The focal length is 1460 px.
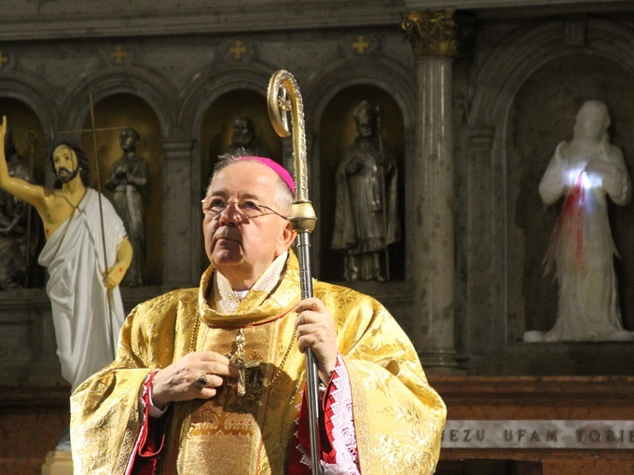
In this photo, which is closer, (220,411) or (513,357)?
(220,411)

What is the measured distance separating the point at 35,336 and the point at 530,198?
430 cm

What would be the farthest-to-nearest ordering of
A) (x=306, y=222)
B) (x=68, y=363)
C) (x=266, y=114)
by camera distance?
(x=266, y=114) → (x=68, y=363) → (x=306, y=222)

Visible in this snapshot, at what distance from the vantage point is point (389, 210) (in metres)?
11.8

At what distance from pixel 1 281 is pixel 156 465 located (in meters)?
8.62

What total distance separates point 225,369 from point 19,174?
8755 mm

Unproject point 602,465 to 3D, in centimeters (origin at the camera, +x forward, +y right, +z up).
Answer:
(985, 193, -154)

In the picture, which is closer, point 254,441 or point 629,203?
point 254,441

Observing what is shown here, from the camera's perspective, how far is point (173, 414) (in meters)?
4.15

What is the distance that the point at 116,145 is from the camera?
12.6 meters

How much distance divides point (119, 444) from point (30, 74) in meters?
8.95

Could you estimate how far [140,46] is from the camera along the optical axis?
12.4 metres

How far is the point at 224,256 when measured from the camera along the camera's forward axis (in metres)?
4.14

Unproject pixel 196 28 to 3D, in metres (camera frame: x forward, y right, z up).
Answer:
(12.10, -1.00, 1.73)

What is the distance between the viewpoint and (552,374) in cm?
1129

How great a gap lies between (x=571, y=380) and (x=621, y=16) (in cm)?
309

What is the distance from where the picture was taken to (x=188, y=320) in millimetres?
4331

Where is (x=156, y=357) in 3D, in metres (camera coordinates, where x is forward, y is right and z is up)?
(4.29, -0.47, -0.35)

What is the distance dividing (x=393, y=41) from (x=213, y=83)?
1.57 meters

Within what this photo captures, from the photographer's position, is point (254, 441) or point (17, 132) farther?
point (17, 132)

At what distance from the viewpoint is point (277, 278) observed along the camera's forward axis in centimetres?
427

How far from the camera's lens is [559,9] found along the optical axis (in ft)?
36.6

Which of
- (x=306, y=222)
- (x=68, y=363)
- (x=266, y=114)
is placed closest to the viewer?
(x=306, y=222)
